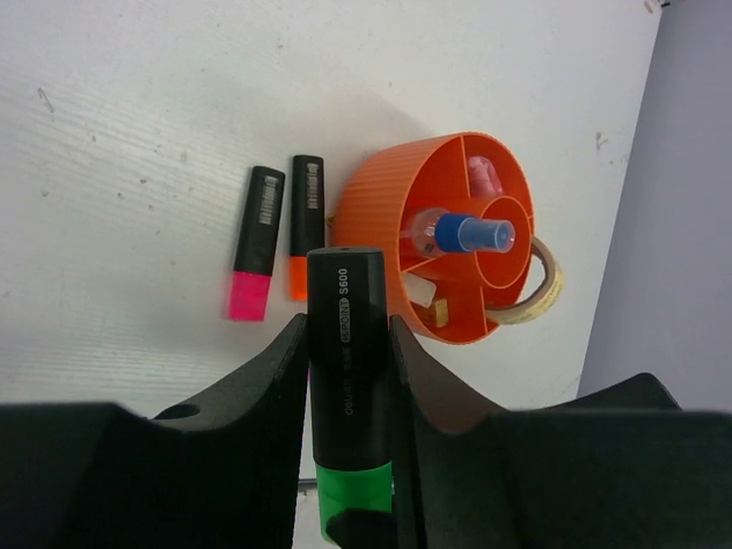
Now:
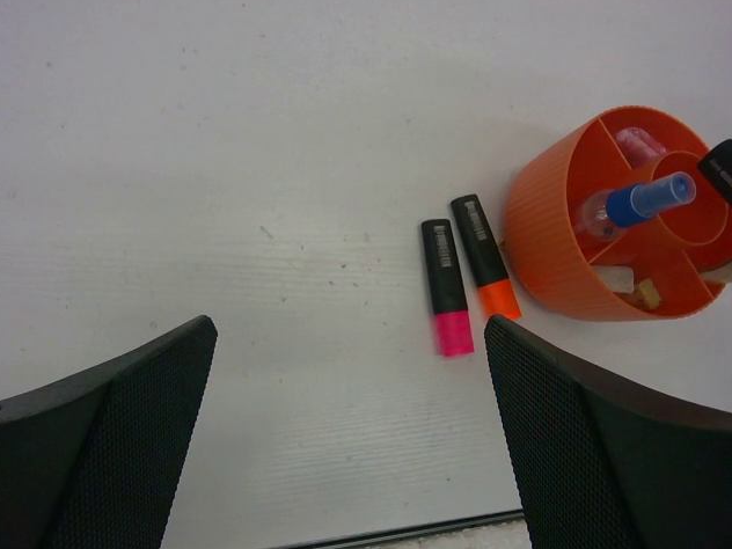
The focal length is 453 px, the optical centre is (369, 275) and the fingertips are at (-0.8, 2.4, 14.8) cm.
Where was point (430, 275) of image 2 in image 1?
[244, 226]
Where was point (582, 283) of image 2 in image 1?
[388, 285]
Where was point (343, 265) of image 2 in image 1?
[143, 180]
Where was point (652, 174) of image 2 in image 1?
[484, 211]
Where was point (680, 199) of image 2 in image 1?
[498, 247]
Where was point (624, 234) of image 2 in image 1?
[441, 256]
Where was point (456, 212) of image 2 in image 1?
[296, 169]
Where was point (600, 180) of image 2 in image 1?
[440, 196]
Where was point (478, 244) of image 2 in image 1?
[306, 212]
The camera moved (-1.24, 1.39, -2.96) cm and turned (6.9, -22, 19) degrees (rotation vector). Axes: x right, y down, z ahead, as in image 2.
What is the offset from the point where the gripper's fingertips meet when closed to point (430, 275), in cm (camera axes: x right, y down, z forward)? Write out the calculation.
In image 1: (244, 226)
Lens distortion: small
With the camera's turn undone = (244, 226) rotated by (-6.9, 22, -19) degrees = (419, 295)
Parallax in y = 295 - 275 = 20 px
Pixels from centre = 295 - 275 = 20 px
Depth = (focal length · move down - pixels from centre · move ahead) / parallax = (453 · 1.39 - 20 · (-2.96)) / 20 = (629.67 - (-59.2)) / 20 = 688.87 / 20 = 34.4 cm
Right of the camera = (x - centre x) · depth / focal length = (430 - 369) · 34.4 / 453 = 4.6 cm
Down from the camera = (y - centre y) · depth / focal length = (275 - 275) · 34.4 / 453 = 0.0 cm
From the fingertips = (right, down, depth) - fingertips = (4.6, 0.0, 34.4) - (-0.8, 2.4, 14.8) = (5.4, -2.4, 19.6) cm
Between the fingers? no
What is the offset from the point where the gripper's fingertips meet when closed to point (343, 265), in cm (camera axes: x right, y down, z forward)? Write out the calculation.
In image 1: (143, 180)
Lens distortion: small
With the camera's turn undone = (143, 180) rotated by (-6.9, 22, -19) degrees = (324, 285)
Parallax in y = 285 - 265 = 20 px
Pixels from centre = 285 - 275 = 10 px
Depth = (focal length · move down - pixels from centre · move ahead) / parallax = (453 · 1.39 - 10 · (-2.96)) / 20 = (629.67 - (-29.6)) / 20 = 659.27 / 20 = 33.0 cm
Right of the camera = (x - centre x) · depth / focal length = (343 - 369) · 33.0 / 453 = -1.9 cm
Down from the camera = (y - centre y) · depth / focal length = (265 - 275) · 33.0 / 453 = -0.7 cm
From the fingertips = (right, down, depth) - fingertips = (-1.9, -0.7, 33.0) - (-0.8, 2.4, 14.8) = (-1.1, -3.1, 18.2) cm
Between the fingers? no
